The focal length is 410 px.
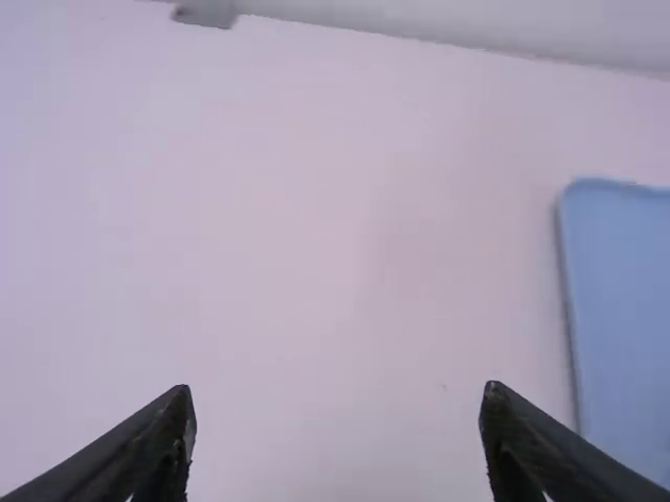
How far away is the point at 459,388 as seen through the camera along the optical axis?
249mm

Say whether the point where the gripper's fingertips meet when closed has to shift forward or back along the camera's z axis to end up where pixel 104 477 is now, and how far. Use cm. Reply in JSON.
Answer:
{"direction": "back", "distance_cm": 3.5}

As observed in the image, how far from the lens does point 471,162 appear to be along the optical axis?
0.344 metres

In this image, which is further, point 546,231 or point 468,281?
point 546,231

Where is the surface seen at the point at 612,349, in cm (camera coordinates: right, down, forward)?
(17.9, 6.1, 26.4)

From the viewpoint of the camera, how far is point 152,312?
263mm

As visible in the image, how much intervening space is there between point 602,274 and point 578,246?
0.084 ft

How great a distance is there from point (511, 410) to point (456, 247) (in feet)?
0.759

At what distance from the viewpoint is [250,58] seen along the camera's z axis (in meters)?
0.398

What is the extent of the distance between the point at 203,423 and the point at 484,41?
0.457 meters

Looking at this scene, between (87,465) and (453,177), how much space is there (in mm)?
319

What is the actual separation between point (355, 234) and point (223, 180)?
11.2 cm

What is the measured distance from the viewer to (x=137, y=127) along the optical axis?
0.344m

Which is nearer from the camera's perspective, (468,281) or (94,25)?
(468,281)

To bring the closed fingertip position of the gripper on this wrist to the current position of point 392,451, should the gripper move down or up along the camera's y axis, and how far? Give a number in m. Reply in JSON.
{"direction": "down", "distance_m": 0.075}

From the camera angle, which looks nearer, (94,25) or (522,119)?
(522,119)

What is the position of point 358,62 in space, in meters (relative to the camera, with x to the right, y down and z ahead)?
(0.022, -0.191, 0.404)

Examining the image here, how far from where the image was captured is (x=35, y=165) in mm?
317

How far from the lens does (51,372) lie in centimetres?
24.1

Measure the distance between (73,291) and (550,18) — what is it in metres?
0.493

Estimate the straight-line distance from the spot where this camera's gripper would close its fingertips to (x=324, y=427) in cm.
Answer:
15.3

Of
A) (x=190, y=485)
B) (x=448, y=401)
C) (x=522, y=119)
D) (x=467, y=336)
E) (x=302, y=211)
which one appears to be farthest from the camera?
(x=522, y=119)

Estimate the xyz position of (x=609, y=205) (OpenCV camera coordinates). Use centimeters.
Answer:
(21.8, -4.0, 32.4)

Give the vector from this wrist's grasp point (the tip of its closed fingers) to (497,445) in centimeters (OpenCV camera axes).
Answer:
(3.3, 0.4, -1.1)

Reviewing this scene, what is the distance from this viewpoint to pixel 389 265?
11.41 inches

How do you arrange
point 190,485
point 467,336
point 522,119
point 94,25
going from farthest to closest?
point 94,25 → point 522,119 → point 467,336 → point 190,485

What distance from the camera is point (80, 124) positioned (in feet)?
1.120
